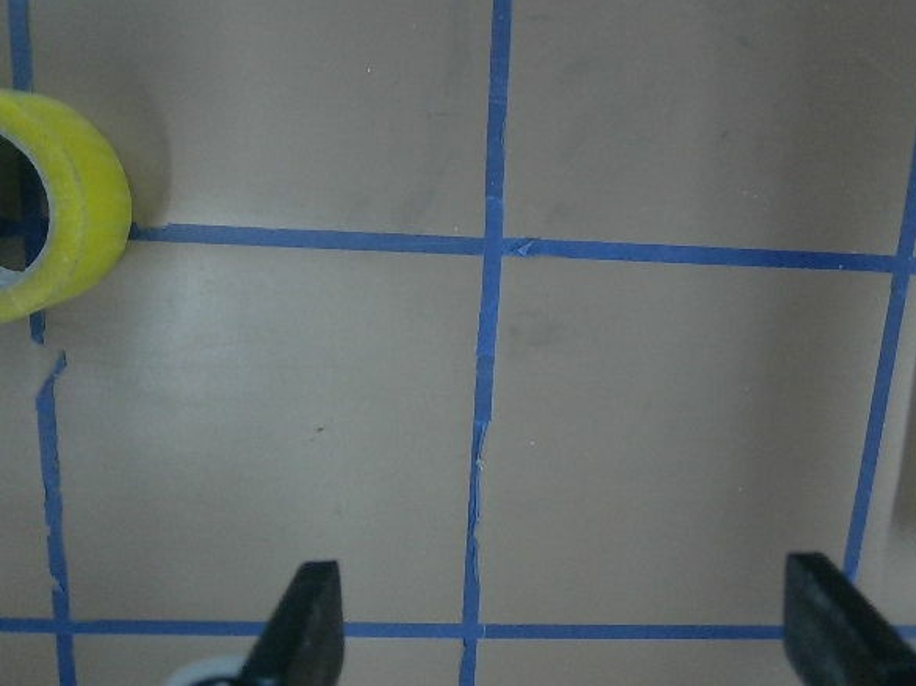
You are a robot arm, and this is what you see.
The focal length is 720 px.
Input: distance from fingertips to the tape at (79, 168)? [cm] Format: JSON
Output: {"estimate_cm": 31}
